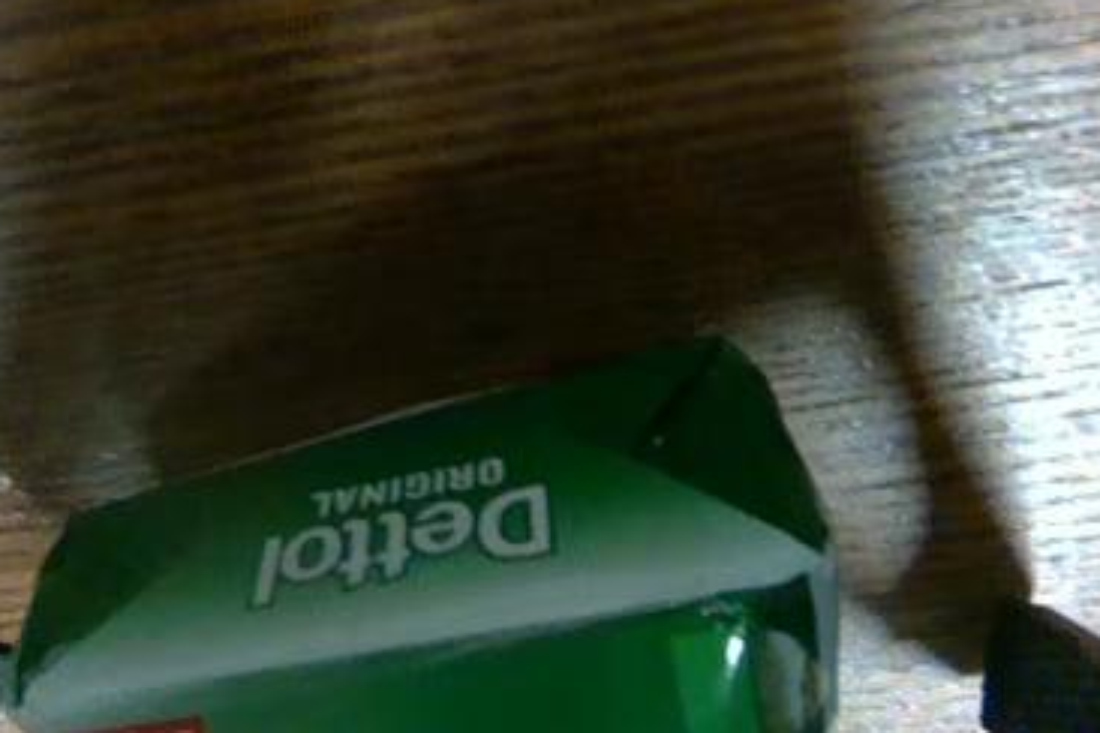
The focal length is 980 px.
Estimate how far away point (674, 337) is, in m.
0.078
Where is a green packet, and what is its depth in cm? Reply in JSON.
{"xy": [443, 635], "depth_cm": 6.0}
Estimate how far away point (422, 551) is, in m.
0.064
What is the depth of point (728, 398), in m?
0.070
